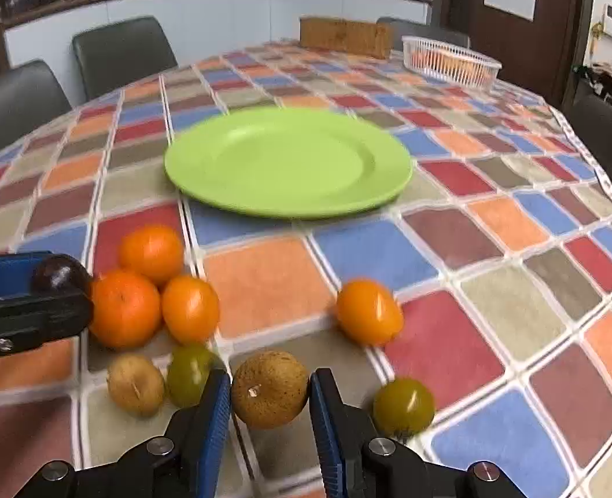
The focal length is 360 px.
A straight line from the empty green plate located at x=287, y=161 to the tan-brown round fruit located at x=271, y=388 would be twenty-four centimetres long.
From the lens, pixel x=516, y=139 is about forty-eight centimetres away.
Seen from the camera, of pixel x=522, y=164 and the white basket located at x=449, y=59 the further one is the white basket located at x=449, y=59.
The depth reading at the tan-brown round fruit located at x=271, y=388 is eleven centimetres.
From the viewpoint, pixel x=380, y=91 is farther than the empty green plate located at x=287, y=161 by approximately twenty-five centimetres.
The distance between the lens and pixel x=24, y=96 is sixty-three centimetres.
